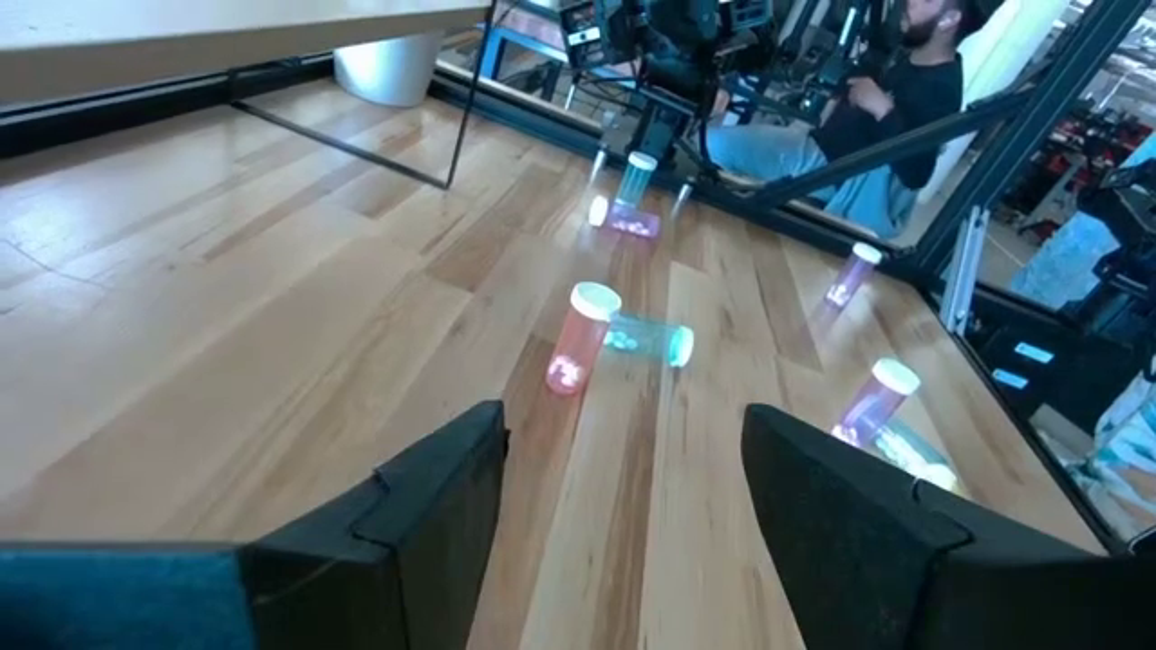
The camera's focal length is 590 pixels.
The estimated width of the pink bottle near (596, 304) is one inch.
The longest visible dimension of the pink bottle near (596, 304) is three inches.
